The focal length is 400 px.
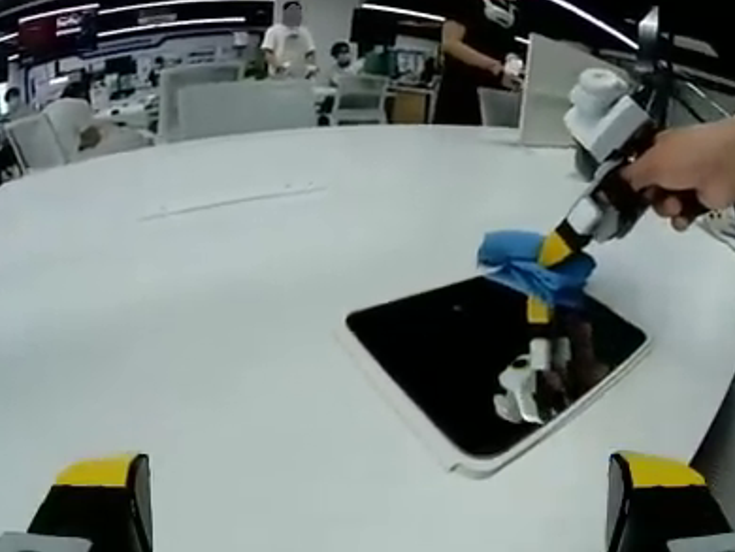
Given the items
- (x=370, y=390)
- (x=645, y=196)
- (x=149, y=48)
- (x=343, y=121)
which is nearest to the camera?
(x=370, y=390)

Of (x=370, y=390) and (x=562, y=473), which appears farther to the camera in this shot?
(x=370, y=390)

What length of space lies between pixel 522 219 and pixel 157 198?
0.588 metres

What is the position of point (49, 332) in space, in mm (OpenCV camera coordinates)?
(-297, 47, 283)

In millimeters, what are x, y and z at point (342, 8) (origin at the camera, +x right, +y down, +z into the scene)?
(-335, -3442, 4286)

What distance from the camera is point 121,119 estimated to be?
218.4cm

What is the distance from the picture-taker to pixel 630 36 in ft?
12.774

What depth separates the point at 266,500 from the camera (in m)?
0.179

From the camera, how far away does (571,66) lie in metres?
1.088

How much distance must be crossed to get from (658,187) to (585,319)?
0.459 feet

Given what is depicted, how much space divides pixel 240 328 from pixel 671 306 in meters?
0.461

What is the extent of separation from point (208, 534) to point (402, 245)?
0.365 m

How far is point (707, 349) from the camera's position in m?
0.294

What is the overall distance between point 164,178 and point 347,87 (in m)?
2.619

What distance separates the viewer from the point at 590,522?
0.160 meters

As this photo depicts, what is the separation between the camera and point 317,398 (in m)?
0.249

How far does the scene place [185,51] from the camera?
181.67 inches

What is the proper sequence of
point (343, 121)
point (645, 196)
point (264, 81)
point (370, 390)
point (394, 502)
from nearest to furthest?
point (394, 502) < point (370, 390) < point (645, 196) < point (264, 81) < point (343, 121)

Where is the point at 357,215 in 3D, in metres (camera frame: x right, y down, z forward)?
(-0.014, -0.083, 0.545)

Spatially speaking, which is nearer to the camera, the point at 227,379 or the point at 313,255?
the point at 227,379

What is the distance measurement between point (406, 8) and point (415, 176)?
16.516 ft

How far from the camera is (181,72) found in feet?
5.012

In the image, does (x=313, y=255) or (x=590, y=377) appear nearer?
(x=590, y=377)
